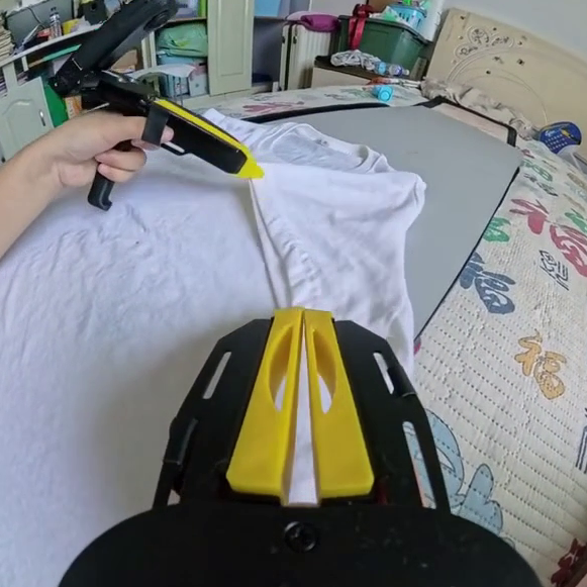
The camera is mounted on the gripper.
In this photo, does pixel (259, 192) lie less than 0.2 m from the point the shot was taken from?

nope

Give me the range from the camera to pixel (497, 404). Measure in m. No need to be exact. Leave out the unit.

0.25

Quick one: pixel (285, 258) nearer the lens than pixel (76, 211)?

yep

Pixel (446, 223) from pixel (76, 211), distance in m? No need to be exact. Leave out the unit.

0.66

Now find how far pixel (456, 224) is from pixel (394, 190). Measure in m. No need to be exact. Leave out the unit.

0.13

How far from the camera would you say pixel (446, 223) is in m? No need to be exact. Leave out the unit.

0.46

I want to know how far pixel (456, 224) is from the camera. Measure in m. No need to be exact. Leave out the unit.

0.46

